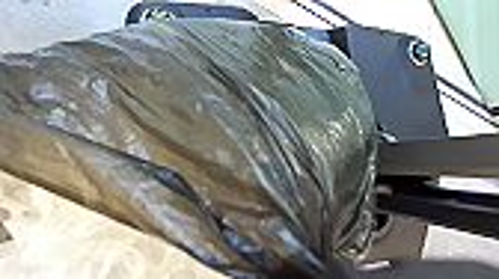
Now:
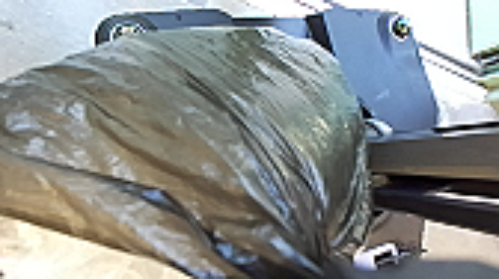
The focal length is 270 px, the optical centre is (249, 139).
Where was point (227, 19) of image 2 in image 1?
[253, 18]
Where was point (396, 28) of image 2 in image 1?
[416, 51]
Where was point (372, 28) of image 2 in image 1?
[392, 47]
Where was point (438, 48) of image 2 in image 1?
[453, 82]
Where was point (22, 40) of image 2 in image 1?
[55, 16]
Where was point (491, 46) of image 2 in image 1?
out of view
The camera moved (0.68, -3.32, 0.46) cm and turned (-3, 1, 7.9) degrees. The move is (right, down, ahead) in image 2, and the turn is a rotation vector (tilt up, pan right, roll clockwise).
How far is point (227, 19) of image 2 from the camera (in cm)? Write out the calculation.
Same point in image 1: (253, 18)
Lens distortion: small
Corrected for the turn = (253, 18) rotated by (3, -1, -7.9) degrees = (230, 2)
Shift in y = 2 - 19 = -17 px
Pixels from centre = 2 - 139 = -137 px
Depth = (focal length * move down - pixels from centre * move ahead) / shift = (270 * (-3.32) - (-137) * 0.46) / (-17) = (-896.4 - (-63.02)) / (-17) = -833.38 / (-17) = 49.0 cm
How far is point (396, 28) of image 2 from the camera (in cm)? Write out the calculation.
Same point in image 1: (416, 51)
Lens distortion: small
Corrected for the turn = (416, 51) rotated by (3, -1, -7.9) degrees = (398, 14)
Shift in y = 14 - 28 = -14 px
Pixels from centre = 14 - 139 = -125 px
Depth = (focal length * move down - pixels from centre * move ahead) / shift = (270 * (-3.32) - (-125) * 0.46) / (-14) = (-896.4 - (-57.5)) / (-14) = -838.9 / (-14) = 59.9 cm
